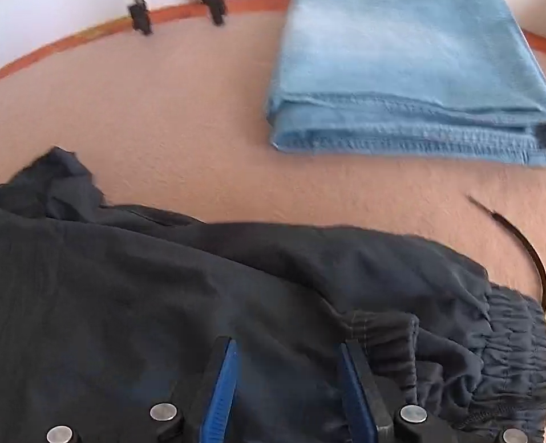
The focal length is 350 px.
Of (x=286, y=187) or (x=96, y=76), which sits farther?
(x=96, y=76)

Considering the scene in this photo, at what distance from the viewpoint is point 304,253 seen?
174 mm

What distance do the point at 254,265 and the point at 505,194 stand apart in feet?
0.654

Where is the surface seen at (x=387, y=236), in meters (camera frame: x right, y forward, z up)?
(0.058, 0.173, -0.007)

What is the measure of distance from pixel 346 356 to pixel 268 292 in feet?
0.253

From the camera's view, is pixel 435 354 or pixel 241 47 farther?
pixel 241 47

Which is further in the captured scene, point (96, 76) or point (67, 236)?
point (96, 76)

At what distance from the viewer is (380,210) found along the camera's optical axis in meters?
0.239

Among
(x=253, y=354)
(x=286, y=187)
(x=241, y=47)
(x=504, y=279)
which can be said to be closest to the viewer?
(x=253, y=354)

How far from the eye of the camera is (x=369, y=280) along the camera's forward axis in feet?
0.533

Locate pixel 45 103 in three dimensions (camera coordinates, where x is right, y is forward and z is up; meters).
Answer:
(-0.303, 0.384, 0.164)

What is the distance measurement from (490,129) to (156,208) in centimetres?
25.2

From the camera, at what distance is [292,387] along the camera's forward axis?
0.147 m

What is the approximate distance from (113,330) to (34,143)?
0.293 metres

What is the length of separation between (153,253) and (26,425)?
148 mm

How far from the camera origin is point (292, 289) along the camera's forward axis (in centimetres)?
17.2

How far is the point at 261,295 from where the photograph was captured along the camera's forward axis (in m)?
0.173

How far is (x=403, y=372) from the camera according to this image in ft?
0.414

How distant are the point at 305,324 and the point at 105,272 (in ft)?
0.424

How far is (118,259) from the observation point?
0.668 ft

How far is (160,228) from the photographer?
0.218 m

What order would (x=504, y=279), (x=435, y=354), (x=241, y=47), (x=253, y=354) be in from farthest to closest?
(x=241, y=47)
(x=504, y=279)
(x=253, y=354)
(x=435, y=354)

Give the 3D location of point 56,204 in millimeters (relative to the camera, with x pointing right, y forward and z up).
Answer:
(-171, 243, 17)
